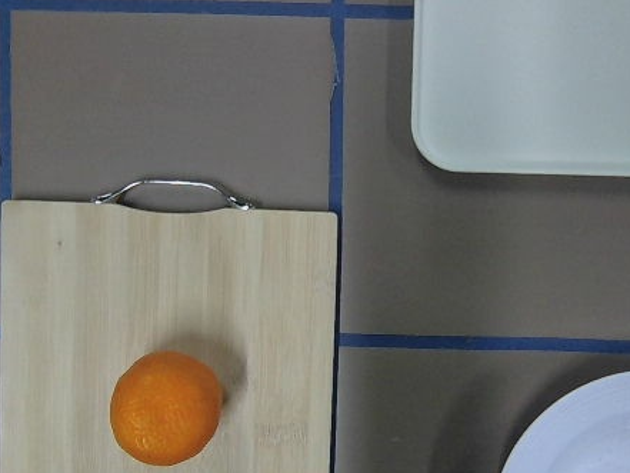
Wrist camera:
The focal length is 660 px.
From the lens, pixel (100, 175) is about 493 mm away.
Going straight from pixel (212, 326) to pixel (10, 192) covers 179 mm.
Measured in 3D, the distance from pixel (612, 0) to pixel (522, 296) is 221 mm.
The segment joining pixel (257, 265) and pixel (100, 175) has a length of 134 mm.
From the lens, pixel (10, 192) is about 496 mm away.
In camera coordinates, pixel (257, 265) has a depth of 477 mm.
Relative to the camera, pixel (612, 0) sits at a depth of 478 mm.
